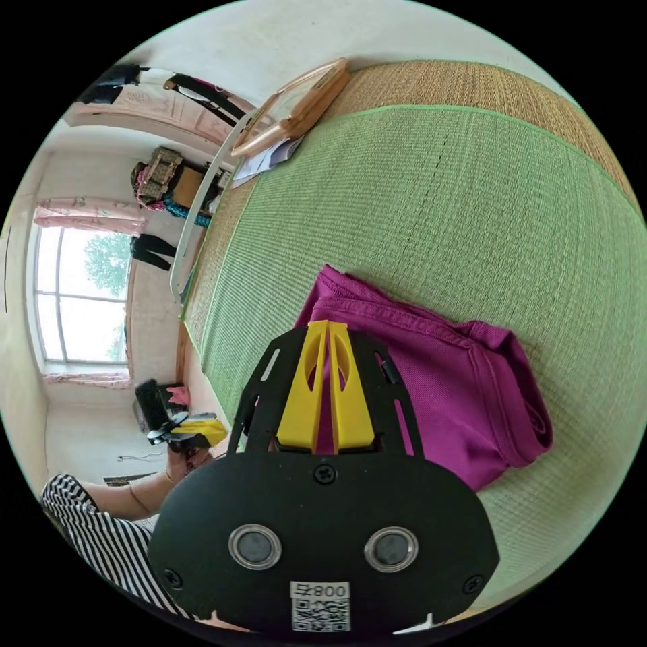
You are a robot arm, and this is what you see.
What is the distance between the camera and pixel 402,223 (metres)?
Close to 0.185 meters.

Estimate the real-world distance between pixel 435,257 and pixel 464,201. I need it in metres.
0.077 meters

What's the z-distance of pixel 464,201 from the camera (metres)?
That's 0.138 meters.

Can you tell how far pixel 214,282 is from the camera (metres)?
It's roughly 0.507 meters from the lens.

